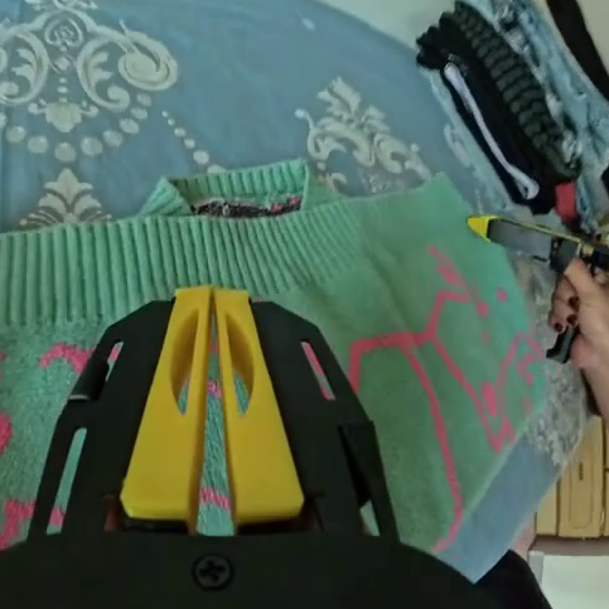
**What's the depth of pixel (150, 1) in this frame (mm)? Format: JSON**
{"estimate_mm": 441}

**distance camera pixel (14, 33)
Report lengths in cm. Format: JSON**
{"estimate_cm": 29.3}

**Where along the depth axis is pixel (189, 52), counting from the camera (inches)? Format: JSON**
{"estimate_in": 17.7}

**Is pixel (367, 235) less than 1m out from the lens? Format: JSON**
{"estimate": true}

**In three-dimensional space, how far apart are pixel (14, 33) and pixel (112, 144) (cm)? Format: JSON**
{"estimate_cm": 27.2}

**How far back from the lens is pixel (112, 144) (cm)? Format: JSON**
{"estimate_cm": 34.4}

